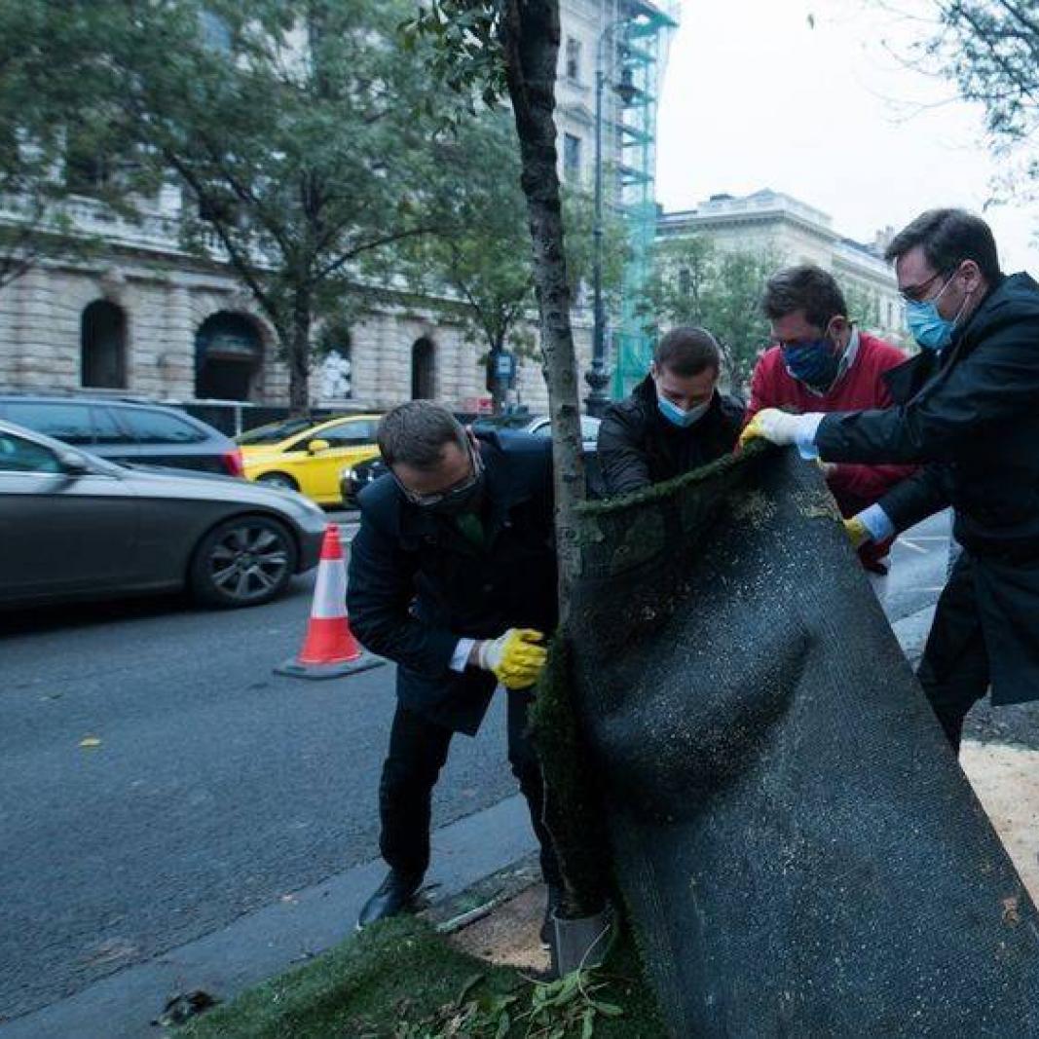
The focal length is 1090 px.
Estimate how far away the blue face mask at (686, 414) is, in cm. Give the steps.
Endpoints: (656, 400), (709, 407)
Physical span ≈ 14.8 cm
Span in pixels = √((709 − 656)² + (407 − 400)²) = 53 px
Distance from the camera = focal length × physical span ÷ span in pixels = 1090 × 14.8 ÷ 53 = 304.4 cm
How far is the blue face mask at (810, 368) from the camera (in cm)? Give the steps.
Endpoints: (782, 359), (840, 359)
Physical span ≈ 16.9 cm
Span in pixels = 840 − 782 = 58 px
Distance from the camera = focal length × physical span ÷ span in pixels = 1090 × 16.9 ÷ 58 = 317.6 cm
